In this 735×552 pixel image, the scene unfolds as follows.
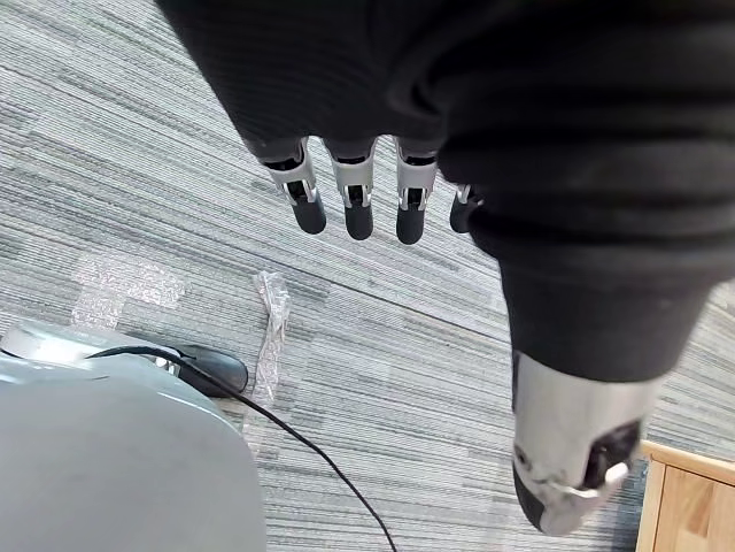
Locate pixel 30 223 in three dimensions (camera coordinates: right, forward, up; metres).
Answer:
(-0.479, 0.476, 0.087)

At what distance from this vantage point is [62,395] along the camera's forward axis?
0.153 m

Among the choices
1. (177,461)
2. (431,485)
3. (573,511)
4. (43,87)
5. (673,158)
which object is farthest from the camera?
(431,485)

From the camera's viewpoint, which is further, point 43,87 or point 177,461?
point 43,87

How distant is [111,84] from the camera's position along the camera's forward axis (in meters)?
0.520

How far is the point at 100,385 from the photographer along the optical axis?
0.545 ft

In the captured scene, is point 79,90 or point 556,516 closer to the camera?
point 556,516

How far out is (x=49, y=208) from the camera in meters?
0.485

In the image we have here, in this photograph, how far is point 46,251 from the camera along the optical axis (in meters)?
0.480

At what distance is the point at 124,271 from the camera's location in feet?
1.681

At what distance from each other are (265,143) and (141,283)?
20.98 inches

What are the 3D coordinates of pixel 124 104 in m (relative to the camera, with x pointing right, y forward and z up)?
(-0.382, 0.525, 0.276)

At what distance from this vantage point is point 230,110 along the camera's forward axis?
8.4 cm

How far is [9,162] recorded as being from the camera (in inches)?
18.52

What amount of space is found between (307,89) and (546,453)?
0.087 metres

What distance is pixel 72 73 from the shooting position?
50.3 cm

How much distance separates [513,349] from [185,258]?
22.72 inches

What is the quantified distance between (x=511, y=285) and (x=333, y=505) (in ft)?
2.204

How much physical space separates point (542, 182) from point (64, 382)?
0.674 ft

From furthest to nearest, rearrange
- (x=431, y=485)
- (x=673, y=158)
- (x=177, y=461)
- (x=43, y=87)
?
(x=431, y=485), (x=43, y=87), (x=177, y=461), (x=673, y=158)

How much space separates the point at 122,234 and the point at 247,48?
575 millimetres

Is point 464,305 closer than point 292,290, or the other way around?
point 292,290

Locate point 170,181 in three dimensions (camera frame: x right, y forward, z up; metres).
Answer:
(-0.320, 0.540, 0.164)
